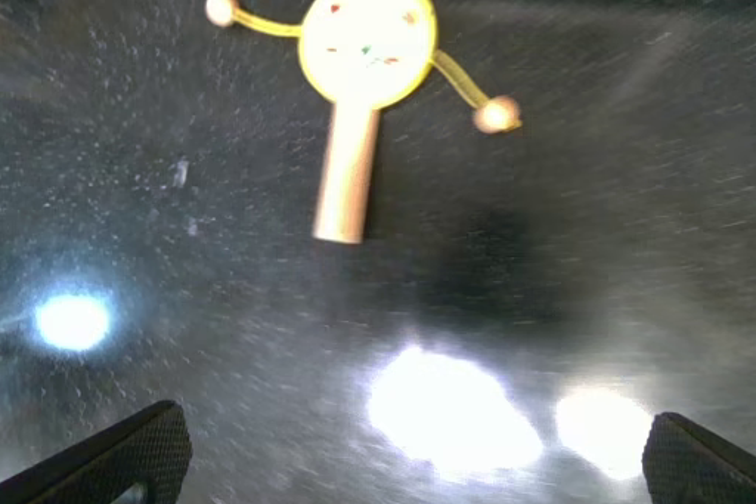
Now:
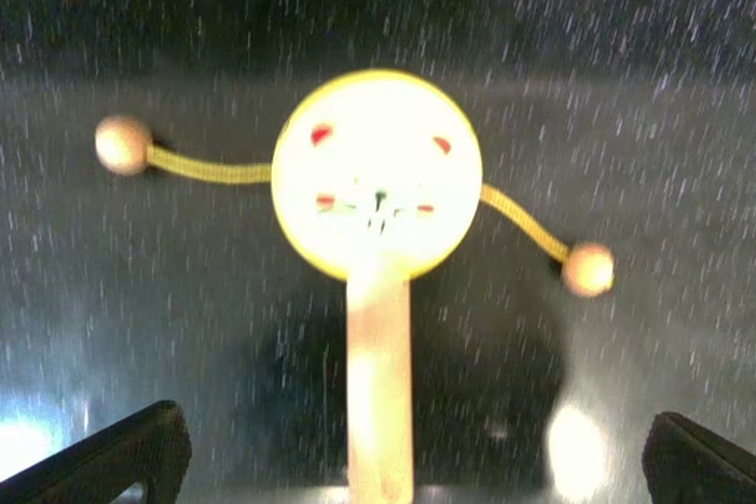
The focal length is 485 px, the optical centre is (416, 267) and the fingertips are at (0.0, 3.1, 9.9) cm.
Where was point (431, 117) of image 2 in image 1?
[404, 1]
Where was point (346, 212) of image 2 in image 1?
[343, 58]
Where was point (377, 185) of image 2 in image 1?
[364, 43]
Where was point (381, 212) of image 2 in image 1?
[365, 60]
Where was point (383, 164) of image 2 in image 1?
[370, 30]
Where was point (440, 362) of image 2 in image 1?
[395, 167]
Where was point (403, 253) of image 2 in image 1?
[376, 89]
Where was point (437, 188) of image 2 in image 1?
[402, 48]
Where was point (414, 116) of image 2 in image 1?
[393, 0]
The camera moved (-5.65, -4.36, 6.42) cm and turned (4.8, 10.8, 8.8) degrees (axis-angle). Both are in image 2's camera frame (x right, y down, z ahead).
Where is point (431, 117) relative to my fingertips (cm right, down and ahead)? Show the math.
Same point in image 1: (404, 1)
Lens distortion: small
Without the rotation = (404, 1) rotated by (-4.8, -10.8, -8.8) degrees = (276, 56)
Shift in x = 276 - 431 = -155 px
Pixels from centre = 276 - 416 = -140 px
Depth = (focal length * move right - pixels from centre * move ahead) / shift = (485 * (-5.65) - (-140) * 6.42) / (-155) = (-2740.25 - (-898.8)) / (-155) = -1841.45 / (-155) = 11.9 cm
Right of the camera = (x - centre x) * depth / focal length = (431 - 416) * 11.9 / 485 = 0.4 cm
Down from the camera = (y - centre y) * depth / focal length = (117 - 267) * 11.9 / 485 = -3.7 cm
From the fingertips = (right, down, depth) - fingertips = (0.4, -3.7, 11.9) - (0.0, 3.1, 9.9) = (0.4, -6.8, 2.0) cm
If I closed now, would that point be between the fingertips? no
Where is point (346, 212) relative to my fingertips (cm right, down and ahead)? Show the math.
Same point in image 1: (343, 58)
Lens distortion: small
Without the rotation = (343, 58) rotated by (-4.8, -10.8, -8.8) degrees = (220, 116)
Shift in x = 220 - 346 = -126 px
Pixels from centre = 220 - 416 = -196 px
Depth = (focal length * move right - pixels from centre * move ahead) / shift = (485 * (-5.65) - (-196) * 6.42) / (-126) = (-2740.25 - (-1258.32)) / (-126) = -1481.93 / (-126) = 11.8 cm
Right of the camera = (x - centre x) * depth / focal length = (346 - 416) * 11.8 / 485 = -1.7 cm
Down from the camera = (y - centre y) * depth / focal length = (212 - 267) * 11.8 / 485 = -1.3 cm
From the fingertips = (right, down, depth) - fingertips = (-1.7, -1.3, 11.8) - (0.0, 3.1, 9.9) = (-1.7, -4.4, 1.9) cm
If I closed now, would that point be between the fingertips? no
